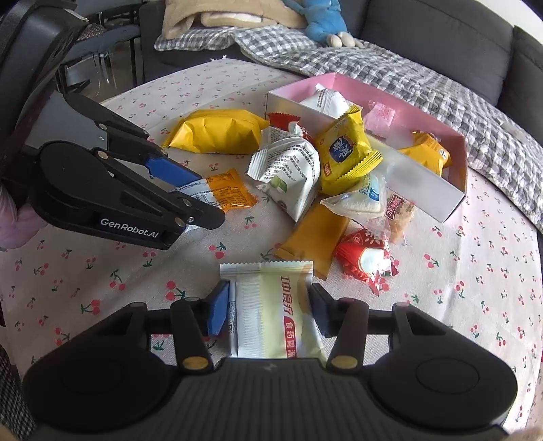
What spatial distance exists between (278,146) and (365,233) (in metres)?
0.095

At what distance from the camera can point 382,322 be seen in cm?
8.4

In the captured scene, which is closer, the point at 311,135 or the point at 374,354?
the point at 374,354

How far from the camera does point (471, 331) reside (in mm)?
155

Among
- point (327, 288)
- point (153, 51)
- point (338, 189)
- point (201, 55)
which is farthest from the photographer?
point (153, 51)

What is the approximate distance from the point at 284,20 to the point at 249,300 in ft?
3.022

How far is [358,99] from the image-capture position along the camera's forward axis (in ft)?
1.249

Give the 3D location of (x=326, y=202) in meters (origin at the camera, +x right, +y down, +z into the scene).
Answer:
(0.039, -0.019, 0.169)

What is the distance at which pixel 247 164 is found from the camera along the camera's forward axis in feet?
0.862

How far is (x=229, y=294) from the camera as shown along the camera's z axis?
0.140 meters

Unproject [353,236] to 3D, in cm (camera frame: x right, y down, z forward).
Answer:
(5.8, 0.4, 16.6)

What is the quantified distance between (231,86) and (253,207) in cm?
31.0

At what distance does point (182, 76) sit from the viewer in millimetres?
441

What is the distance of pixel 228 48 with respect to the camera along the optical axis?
53.6 cm

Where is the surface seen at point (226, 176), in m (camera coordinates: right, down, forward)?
(-0.038, -0.049, 0.220)

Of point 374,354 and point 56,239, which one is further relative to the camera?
point 56,239

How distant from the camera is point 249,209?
0.704 ft

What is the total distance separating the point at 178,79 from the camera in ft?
1.406

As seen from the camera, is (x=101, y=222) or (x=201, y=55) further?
(x=201, y=55)

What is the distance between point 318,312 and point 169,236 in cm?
8.8

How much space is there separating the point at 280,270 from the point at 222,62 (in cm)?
56.3

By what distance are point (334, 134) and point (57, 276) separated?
0.947 feet

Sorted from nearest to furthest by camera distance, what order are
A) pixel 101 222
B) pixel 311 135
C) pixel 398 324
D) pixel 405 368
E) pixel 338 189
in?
pixel 405 368, pixel 398 324, pixel 101 222, pixel 338 189, pixel 311 135
